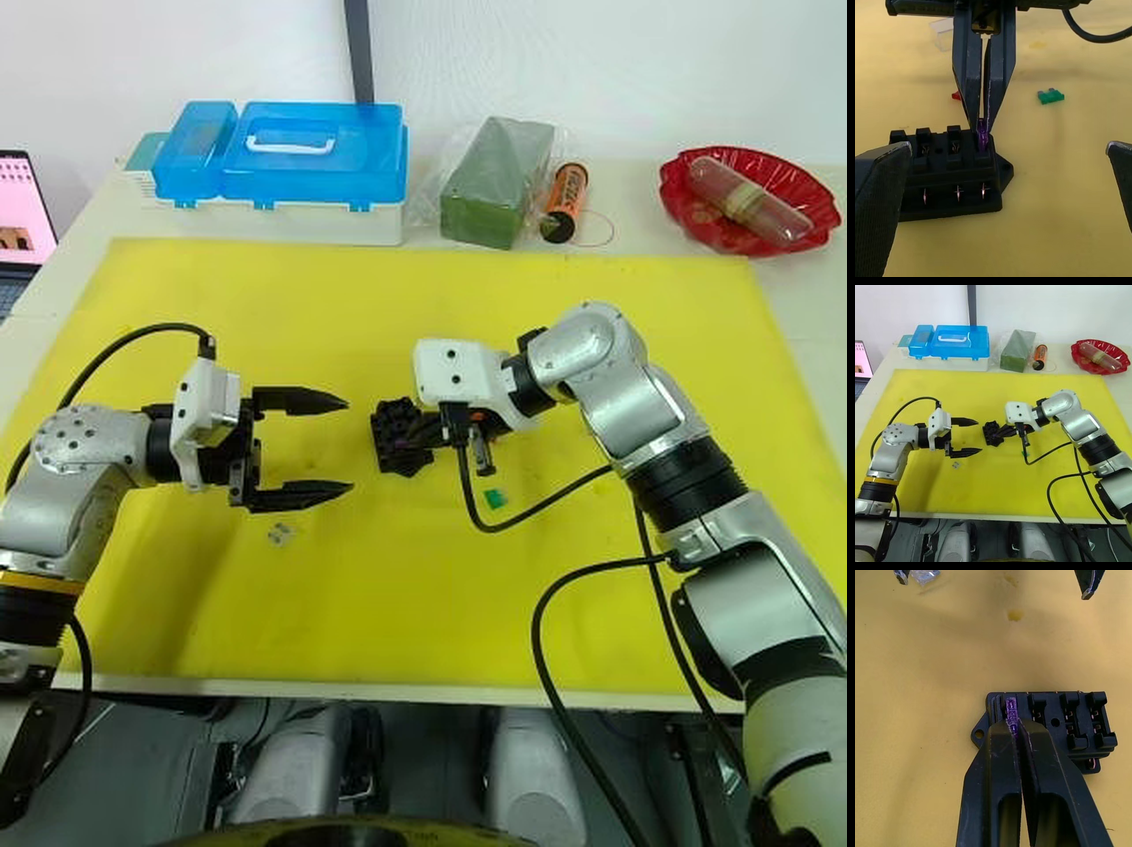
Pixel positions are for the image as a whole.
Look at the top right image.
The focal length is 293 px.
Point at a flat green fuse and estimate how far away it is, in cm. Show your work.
Location: (1050, 96)
Endpoints: (1038, 98), (1061, 93)
Apparent size = sqrt((1061 - 1038)^2 + (98 - 93)^2) = 24 px
True size: about 1.9 cm
Depth = focal length * true size / apparent size = 293 * 1.9 / 24 = 23.2 cm
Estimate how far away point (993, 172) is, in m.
0.153
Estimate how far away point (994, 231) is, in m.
0.148
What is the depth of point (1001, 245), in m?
0.141
